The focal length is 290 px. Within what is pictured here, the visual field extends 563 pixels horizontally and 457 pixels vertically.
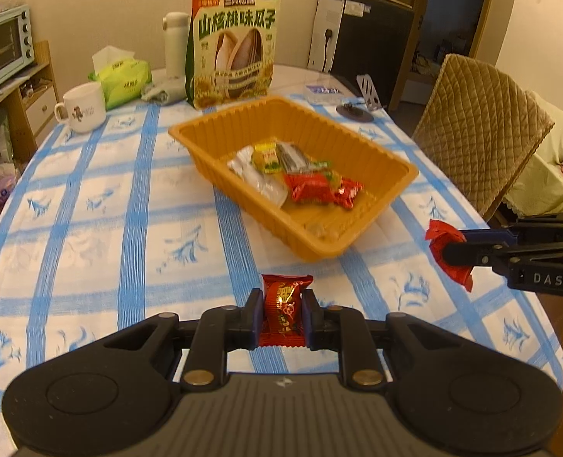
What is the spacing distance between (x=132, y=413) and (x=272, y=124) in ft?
1.553

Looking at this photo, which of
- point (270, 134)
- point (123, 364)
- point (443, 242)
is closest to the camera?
point (123, 364)

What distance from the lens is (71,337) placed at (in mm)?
211

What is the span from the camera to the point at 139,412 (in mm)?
45

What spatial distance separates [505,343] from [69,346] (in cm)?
48.1

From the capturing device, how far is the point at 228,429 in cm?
4.4

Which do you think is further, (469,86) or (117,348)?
(469,86)

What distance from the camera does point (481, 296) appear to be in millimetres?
298

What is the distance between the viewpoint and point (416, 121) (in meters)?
2.663

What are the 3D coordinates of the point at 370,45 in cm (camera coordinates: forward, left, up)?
(87.4, -32.7, 67.5)

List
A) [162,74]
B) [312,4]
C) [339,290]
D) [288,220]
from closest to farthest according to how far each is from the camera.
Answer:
[288,220]
[339,290]
[162,74]
[312,4]

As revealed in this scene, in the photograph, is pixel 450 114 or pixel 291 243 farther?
pixel 450 114

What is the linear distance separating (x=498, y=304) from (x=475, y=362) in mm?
337

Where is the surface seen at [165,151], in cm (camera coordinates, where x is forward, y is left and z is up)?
(42.2, 18.6, 12.2)

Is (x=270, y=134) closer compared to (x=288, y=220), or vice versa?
(x=288, y=220)

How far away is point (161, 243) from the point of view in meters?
0.304

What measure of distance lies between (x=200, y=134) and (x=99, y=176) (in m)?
0.172

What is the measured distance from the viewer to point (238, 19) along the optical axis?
0.437 meters

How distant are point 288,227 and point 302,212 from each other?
0.110m

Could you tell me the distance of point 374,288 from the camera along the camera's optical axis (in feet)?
0.967

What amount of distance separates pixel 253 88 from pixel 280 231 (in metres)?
0.423

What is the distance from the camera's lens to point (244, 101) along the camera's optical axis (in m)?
0.588

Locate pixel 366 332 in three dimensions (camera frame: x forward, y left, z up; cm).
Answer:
(8.2, -2.6, -3.2)
